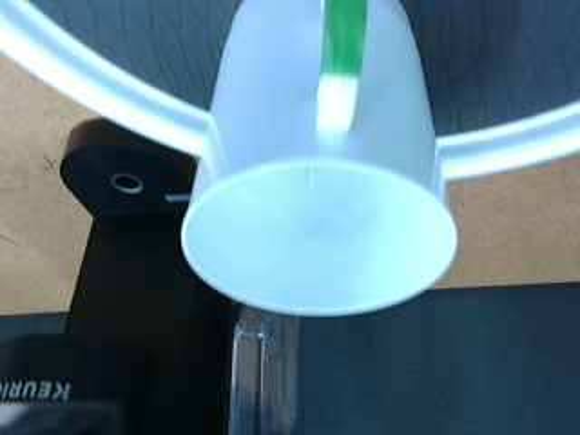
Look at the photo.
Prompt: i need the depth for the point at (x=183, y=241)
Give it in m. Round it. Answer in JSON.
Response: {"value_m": 0.15}

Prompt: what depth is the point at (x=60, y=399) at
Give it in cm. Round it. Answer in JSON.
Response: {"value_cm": 36}

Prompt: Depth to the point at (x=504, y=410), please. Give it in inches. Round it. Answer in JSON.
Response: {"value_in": 26}

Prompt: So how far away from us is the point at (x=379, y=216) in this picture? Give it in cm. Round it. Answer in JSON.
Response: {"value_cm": 18}

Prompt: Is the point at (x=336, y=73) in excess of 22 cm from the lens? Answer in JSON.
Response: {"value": false}

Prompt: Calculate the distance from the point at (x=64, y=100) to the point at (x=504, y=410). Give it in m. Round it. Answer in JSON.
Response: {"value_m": 0.58}

